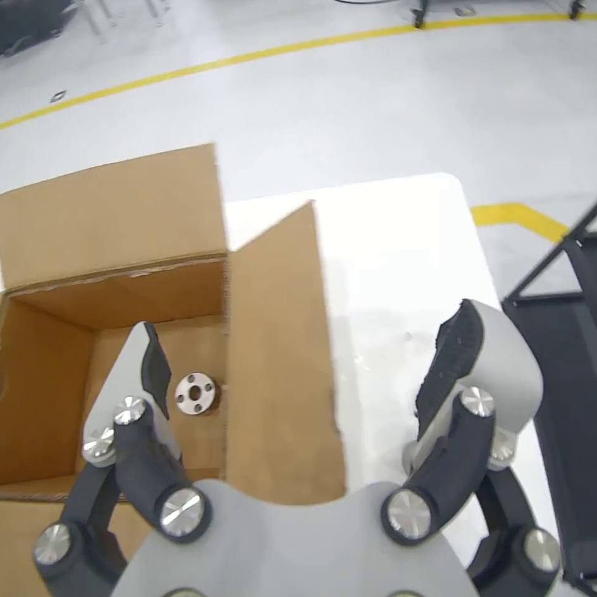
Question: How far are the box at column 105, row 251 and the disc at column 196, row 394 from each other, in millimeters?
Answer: ~216 millimeters

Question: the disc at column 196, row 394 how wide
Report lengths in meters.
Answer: ~0.058 meters

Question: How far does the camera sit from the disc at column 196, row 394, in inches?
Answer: ~16.4 inches

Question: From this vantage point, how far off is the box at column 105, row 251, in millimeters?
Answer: ~333 millimeters

